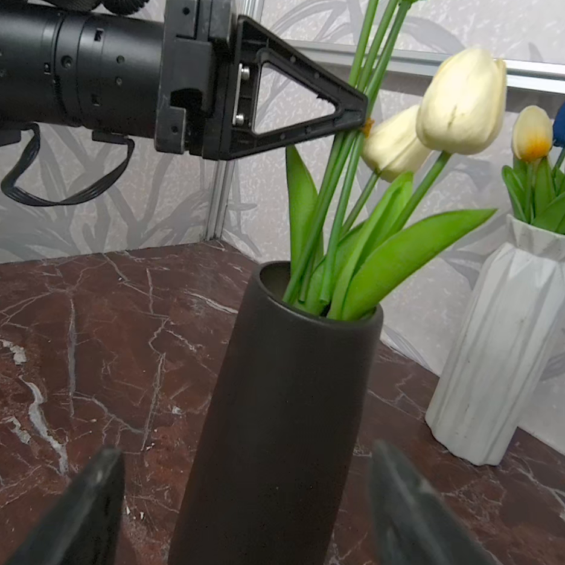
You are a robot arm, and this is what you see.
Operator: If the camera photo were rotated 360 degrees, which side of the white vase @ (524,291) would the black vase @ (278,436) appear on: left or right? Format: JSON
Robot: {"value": "left"}
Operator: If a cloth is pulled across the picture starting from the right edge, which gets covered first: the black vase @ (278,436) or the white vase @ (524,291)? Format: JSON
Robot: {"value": "the white vase"}
